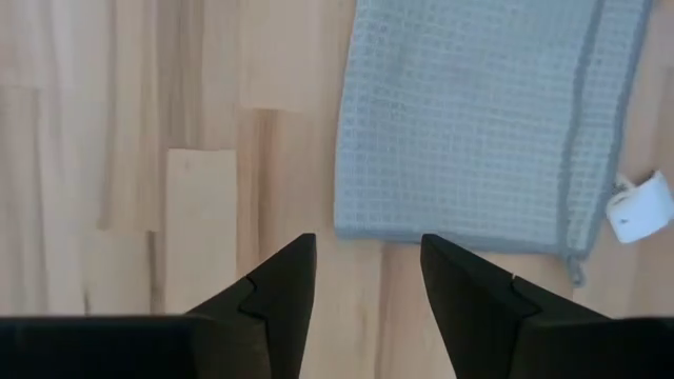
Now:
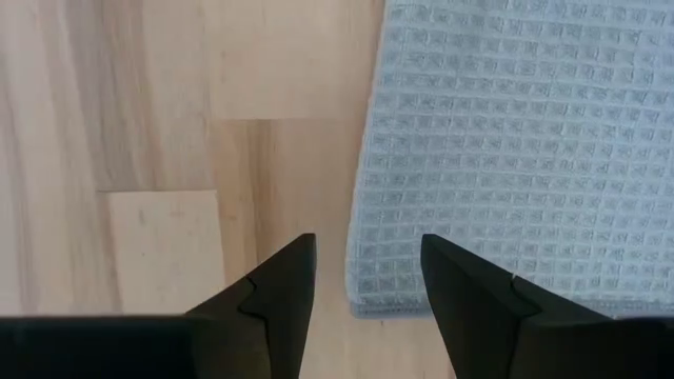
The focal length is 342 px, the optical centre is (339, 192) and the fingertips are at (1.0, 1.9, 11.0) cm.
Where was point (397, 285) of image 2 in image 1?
[368, 218]
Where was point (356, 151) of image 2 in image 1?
[333, 131]
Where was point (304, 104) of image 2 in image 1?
[299, 101]
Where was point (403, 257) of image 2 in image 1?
[373, 200]
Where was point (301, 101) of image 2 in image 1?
[297, 99]
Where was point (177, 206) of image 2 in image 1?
[211, 160]
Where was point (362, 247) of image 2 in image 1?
[344, 190]
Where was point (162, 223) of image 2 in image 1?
[199, 176]
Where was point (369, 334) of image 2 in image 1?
[346, 250]
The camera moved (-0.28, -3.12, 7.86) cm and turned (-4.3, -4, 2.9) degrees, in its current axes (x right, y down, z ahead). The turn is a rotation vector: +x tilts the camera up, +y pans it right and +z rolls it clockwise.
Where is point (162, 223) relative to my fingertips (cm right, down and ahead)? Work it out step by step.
In image 1: (199, 176)
Lens distortion: small
Without the rotation = (199, 176) rotated by (4.3, 4, -2.9) degrees = (224, 157)
Shift in y = 157 - 223 = -66 px
Pixels from centre = 157 - 192 = -35 px
Depth = (focal length * move down - pixels from centre * move ahead) / shift = (342 * (-3.12) - (-35) * 7.86) / (-66) = (-1067.04 - (-275.1)) / (-66) = -791.94 / (-66) = 12.0 cm
Right of the camera = (x - centre x) * depth / focal length = (162 - 339) * 12.0 / 342 = -6.2 cm
Down from the camera = (y - centre y) * depth / focal length = (223 - 192) * 12.0 / 342 = 1.1 cm
Offset = (right, down, depth) - fingertips = (-6.2, 1.1, 12.0) - (1.0, 1.9, 11.0) = (-7.2, -0.8, 1.0) cm
Would the fingertips close on that exact spot? no
